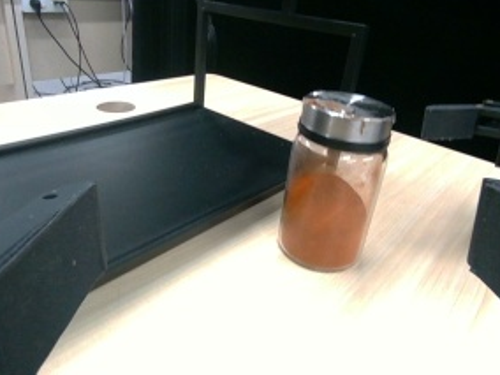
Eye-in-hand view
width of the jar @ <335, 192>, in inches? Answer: 2.3 inches
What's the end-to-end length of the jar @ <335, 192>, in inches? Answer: It comes to about 4.5 inches.
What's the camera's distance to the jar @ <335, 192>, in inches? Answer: The camera is 8.9 inches from the jar @ <335, 192>.
